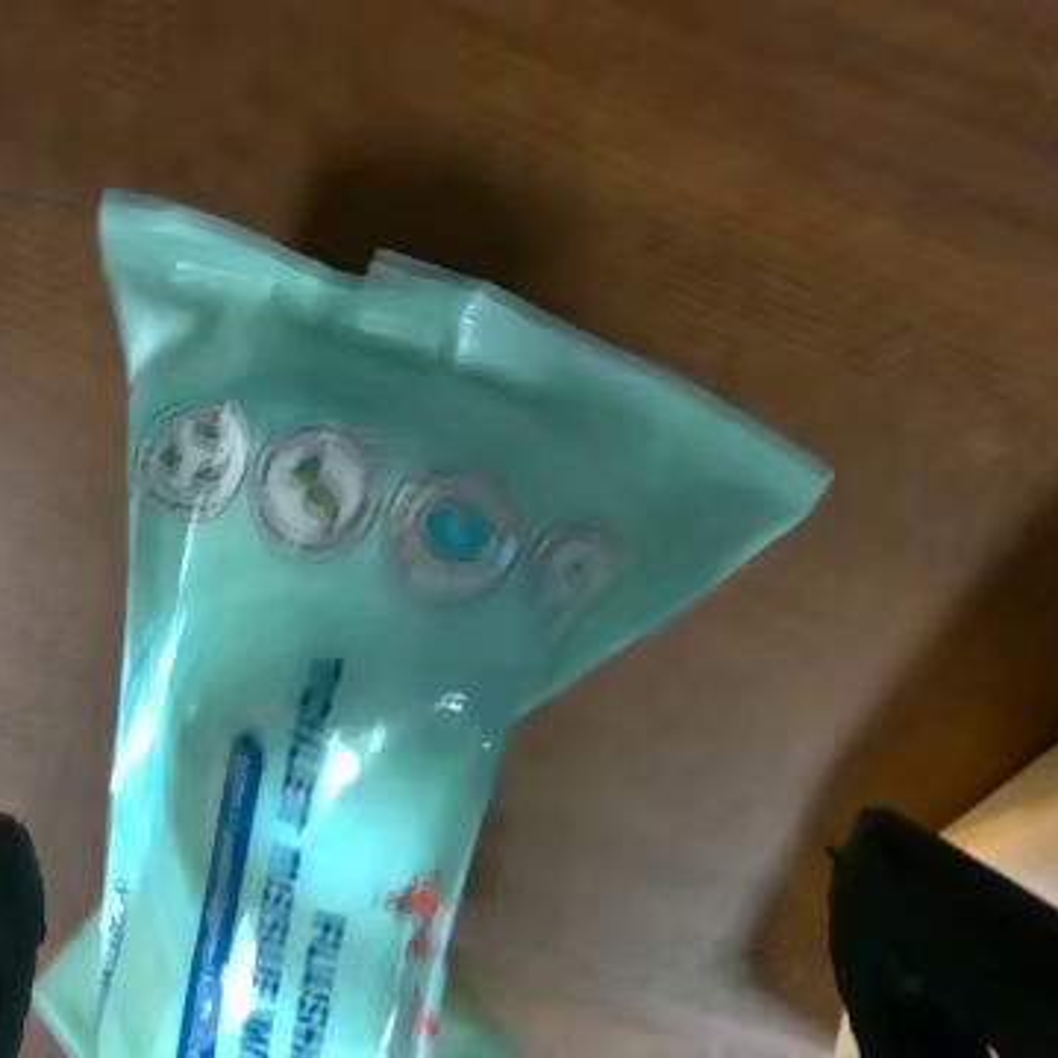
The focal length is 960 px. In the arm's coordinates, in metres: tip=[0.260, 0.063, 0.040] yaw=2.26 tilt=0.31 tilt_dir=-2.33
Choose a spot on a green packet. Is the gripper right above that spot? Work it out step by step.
Green packet: pixel (448, 495)
Spot straight below the gripper: (453, 843)
Error right in the picture ≈ -0.001 m
Error up in the picture ≈ 0.036 m
Picture right, in the arm's axes = (cos(yaw), sin(yaw)) = (cos(2.26), sin(2.26)) = (-0.636, 0.772)
Picture up, in the arm's axes = (-sin(yaw), cos(yaw)) = (-0.772, -0.636)
Move = error right · picture right + error up · picture up = -0.001 · (-0.636, 0.772) + 0.036 · (-0.772, -0.636) = (-0.027, -0.024) m
Goal = tip + move = (0.260, 0.063) + (-0.027, -0.024) = (0.233, 0.039) m
Length of the move = √((-0.027)² + (-0.024)²) = 0.036 m
Lined up (within 0.02 m)? 0.036 ≥ 0.02, so no
